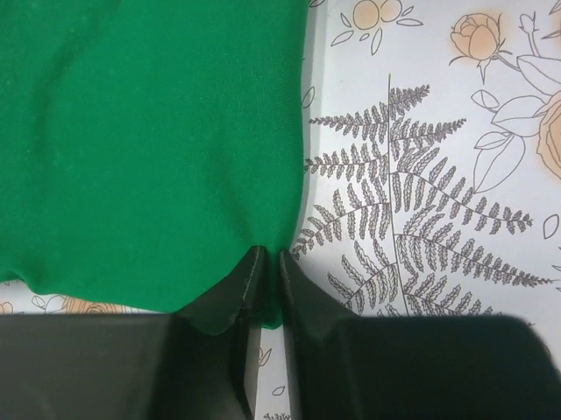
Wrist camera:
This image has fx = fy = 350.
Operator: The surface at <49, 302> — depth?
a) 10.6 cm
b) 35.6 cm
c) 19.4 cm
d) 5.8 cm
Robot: c) 19.4 cm
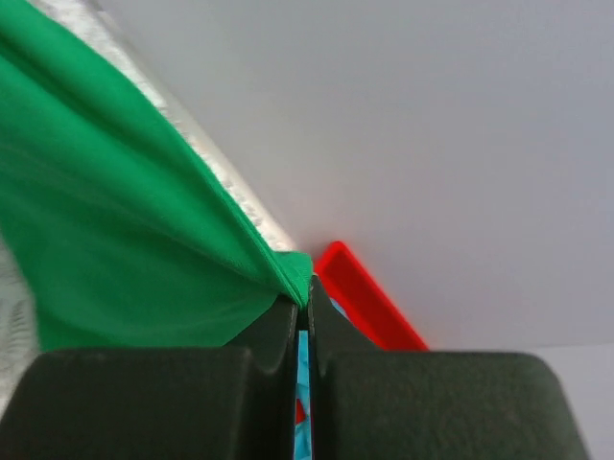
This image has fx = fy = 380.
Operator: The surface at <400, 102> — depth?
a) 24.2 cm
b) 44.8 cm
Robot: b) 44.8 cm
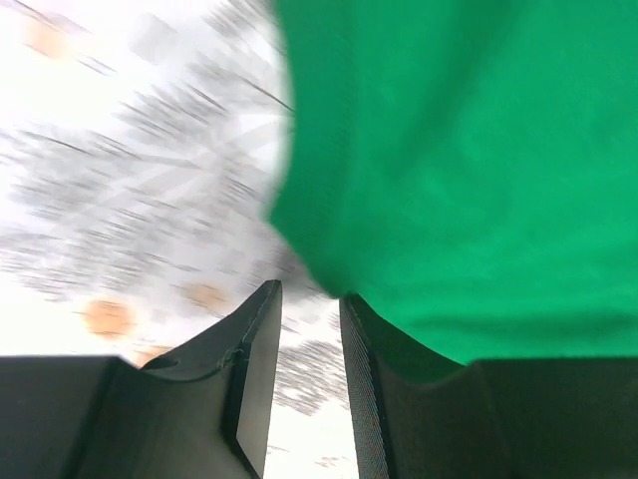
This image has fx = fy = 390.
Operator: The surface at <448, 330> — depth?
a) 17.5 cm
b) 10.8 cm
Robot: a) 17.5 cm
